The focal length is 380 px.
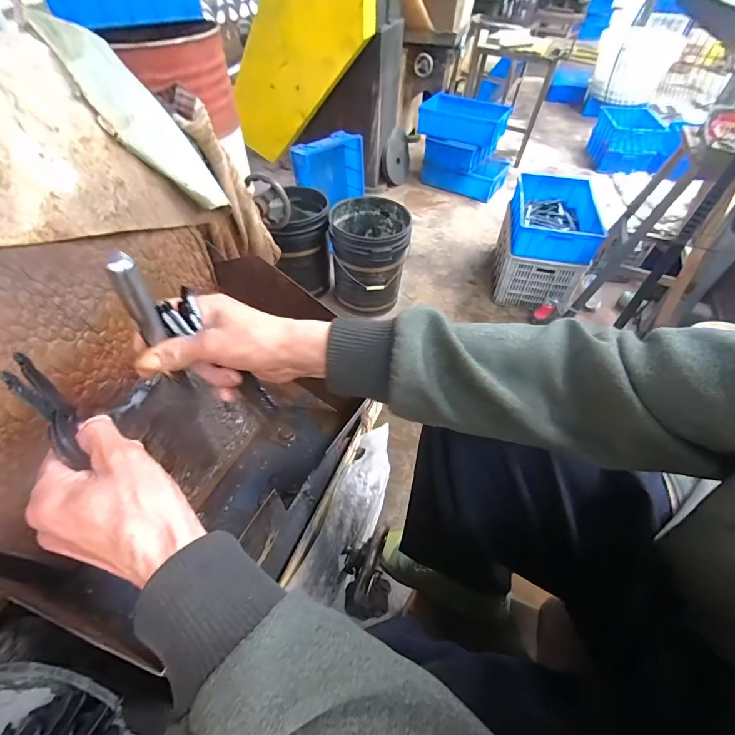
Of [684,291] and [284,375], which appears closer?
[284,375]

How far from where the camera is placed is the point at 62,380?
0.381m

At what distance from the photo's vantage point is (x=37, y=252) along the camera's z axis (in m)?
0.367

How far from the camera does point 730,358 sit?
21.1 centimetres

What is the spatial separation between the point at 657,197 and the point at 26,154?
2557 mm

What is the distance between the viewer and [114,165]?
17.11 inches

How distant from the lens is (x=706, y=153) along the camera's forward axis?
1202mm

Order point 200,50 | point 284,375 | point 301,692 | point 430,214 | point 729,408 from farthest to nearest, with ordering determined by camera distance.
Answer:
point 430,214 > point 200,50 > point 284,375 > point 729,408 > point 301,692

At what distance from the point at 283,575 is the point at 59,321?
351mm

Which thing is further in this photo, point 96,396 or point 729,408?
point 96,396

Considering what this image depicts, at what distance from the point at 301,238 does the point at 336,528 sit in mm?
1453

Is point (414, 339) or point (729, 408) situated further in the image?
point (414, 339)

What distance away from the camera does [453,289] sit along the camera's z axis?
2084mm

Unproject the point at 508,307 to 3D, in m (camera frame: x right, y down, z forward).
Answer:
(0.724, -0.304, 1.993)

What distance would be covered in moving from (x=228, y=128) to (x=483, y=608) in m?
2.017

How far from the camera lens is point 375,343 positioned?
1.101 ft

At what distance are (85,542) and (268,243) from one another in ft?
2.070

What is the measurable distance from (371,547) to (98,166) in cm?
57.1

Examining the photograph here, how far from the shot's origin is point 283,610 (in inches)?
7.76

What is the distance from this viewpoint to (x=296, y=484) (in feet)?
1.824

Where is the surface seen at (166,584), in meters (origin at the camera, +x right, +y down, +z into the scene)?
(-0.105, 0.114, 0.195)

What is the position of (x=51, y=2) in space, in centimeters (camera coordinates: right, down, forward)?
(-122.2, -140.6, 153.7)

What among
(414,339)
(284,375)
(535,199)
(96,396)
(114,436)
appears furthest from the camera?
(535,199)
